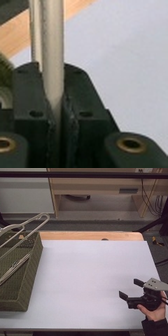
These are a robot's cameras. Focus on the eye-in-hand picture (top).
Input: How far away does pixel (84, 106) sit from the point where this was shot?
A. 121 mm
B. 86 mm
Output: B. 86 mm
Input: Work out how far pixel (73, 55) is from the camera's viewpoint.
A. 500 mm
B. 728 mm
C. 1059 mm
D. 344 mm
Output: A. 500 mm
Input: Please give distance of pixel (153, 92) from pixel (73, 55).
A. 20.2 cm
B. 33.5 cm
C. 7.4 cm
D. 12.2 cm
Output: D. 12.2 cm
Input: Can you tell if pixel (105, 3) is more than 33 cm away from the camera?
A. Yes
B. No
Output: A. Yes
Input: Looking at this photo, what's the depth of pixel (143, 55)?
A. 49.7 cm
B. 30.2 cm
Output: A. 49.7 cm
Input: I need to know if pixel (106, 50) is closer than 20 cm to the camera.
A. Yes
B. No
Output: B. No
